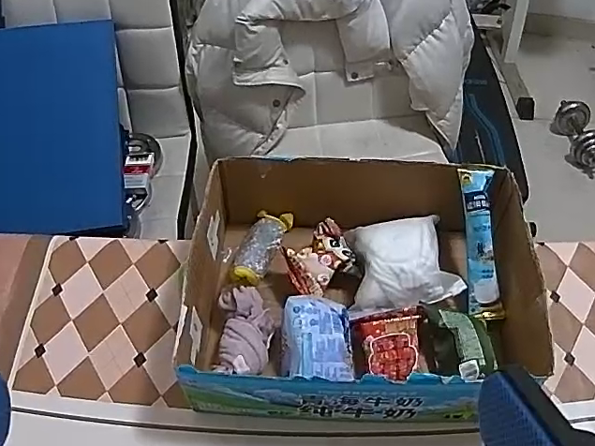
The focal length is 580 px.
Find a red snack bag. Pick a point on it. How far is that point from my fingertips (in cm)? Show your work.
Where the fingertips would meet: pixel (239, 350), depth ≈ 13.1 cm
Red snack bag: pixel (385, 334), depth ≈ 55.2 cm
Forward = object depth - fingertip depth = 55.2 - 13.1 = 42.1 cm
Right of the fingertips ≈ 14.5 cm
Down from the fingertips ≈ 10.0 cm
Straight-line distance = √(forward² + right² + down²) = √(42.1² + 14.5² + 10.0²) = 45.6 cm
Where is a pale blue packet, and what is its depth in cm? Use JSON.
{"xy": [483, 297], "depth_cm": 56.4}
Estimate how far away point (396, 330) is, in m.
0.552
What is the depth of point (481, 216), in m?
0.573
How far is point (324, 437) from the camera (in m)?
0.526
